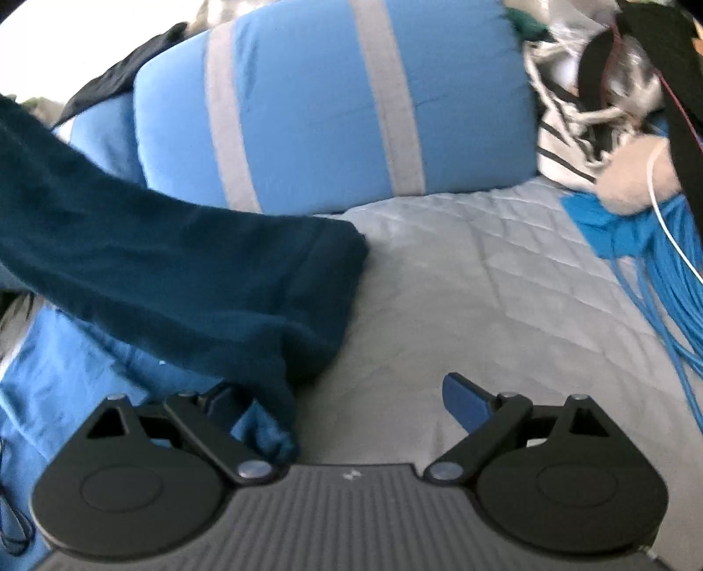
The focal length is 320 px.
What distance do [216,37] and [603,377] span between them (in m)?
0.578

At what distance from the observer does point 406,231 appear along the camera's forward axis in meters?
0.318

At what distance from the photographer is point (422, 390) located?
19.5cm

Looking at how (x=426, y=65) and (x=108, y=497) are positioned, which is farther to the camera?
(x=426, y=65)

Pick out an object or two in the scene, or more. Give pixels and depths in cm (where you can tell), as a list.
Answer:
- lifted sleeve (185, 286)
- blue cable coil (659, 272)
- grey quilted bedspread (462, 308): 23.9 cm

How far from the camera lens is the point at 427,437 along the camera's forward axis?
16.9 centimetres

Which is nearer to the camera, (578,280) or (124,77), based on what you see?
(578,280)

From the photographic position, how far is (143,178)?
1.428 feet

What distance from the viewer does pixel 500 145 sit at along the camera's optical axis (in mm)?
345

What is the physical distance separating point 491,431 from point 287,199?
15.44 inches

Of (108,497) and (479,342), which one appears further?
(479,342)

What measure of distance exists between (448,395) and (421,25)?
1.335 feet

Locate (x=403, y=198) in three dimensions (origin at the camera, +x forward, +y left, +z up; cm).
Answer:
(38.8, -6.7, 12.1)

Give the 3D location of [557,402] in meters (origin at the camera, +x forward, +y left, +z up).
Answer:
(0.162, -0.127, -0.064)

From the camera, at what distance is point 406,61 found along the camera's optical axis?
31.2 centimetres

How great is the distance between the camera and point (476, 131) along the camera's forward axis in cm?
34.0

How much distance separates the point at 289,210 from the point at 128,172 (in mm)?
298

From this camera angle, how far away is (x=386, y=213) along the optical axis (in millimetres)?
351
